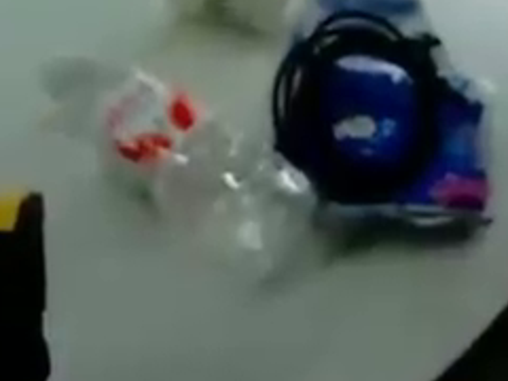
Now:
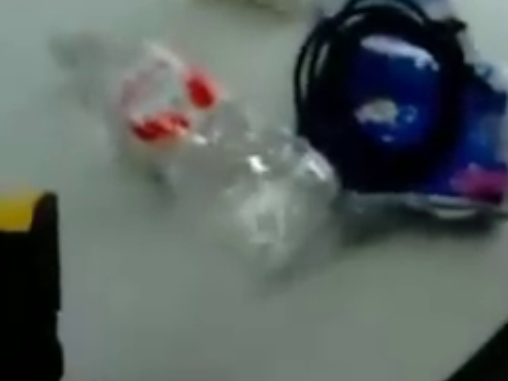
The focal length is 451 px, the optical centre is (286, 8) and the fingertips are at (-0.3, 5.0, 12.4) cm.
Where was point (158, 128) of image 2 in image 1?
[143, 147]
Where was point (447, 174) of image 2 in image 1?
[426, 184]
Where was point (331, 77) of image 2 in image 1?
[307, 96]
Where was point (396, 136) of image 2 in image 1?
[375, 149]
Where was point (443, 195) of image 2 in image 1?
[421, 204]
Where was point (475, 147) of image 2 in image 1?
[452, 157]
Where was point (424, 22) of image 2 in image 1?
[398, 40]
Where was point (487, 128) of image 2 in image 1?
[464, 138]
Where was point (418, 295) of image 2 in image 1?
[402, 300]
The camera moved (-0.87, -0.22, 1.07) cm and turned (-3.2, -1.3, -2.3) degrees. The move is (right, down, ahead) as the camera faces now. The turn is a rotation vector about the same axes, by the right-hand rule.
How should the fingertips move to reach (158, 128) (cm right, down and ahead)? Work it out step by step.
Match in image 1: (143, 147)
Lens distortion: too large to triangulate
Estimated depth ≈ 18.9 cm
Right of the camera ≈ -5.7 cm
Down from the camera ≈ 5.3 cm
From the fingertips = (right, down, depth) − fingertips = (-5.7, 5.3, 18.9) − (-0.3, 5.0, 12.4) = (-5.4, 0.3, 6.5) cm
If I closed now, would that point be between the fingertips? no
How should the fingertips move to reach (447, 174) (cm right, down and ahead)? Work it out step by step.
Match in image 1: (426, 184)
Lens distortion: too large to triangulate
Estimated depth ≈ 22.2 cm
Right of the camera ≈ 8.7 cm
Down from the camera ≈ 9.0 cm
From the fingertips = (right, down, depth) − fingertips = (8.7, 9.0, 22.2) − (-0.3, 5.0, 12.4) = (9.0, 4.0, 9.8) cm
If I closed now, would that point be between the fingertips? no
